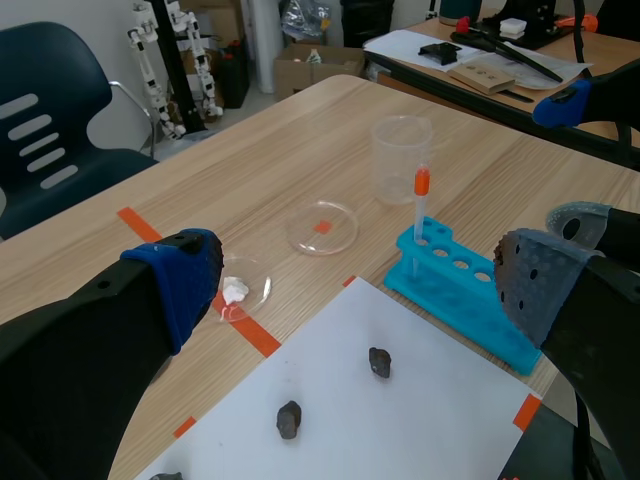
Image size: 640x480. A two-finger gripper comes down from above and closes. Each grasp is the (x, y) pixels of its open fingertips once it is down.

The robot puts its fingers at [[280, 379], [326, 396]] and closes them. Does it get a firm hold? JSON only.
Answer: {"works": false, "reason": "misses"}

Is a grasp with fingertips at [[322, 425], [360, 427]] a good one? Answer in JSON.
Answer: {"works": false, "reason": "misses"}

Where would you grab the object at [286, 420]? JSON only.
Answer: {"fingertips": [[268, 415], [312, 427]]}

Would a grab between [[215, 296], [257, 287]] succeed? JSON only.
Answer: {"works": true}

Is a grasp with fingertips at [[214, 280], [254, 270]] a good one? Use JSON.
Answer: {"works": false, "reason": "slips"}

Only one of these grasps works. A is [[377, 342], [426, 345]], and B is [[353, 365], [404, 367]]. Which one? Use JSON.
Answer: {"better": "B", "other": "misses"}

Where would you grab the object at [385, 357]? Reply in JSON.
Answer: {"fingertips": [[356, 362], [401, 370]]}

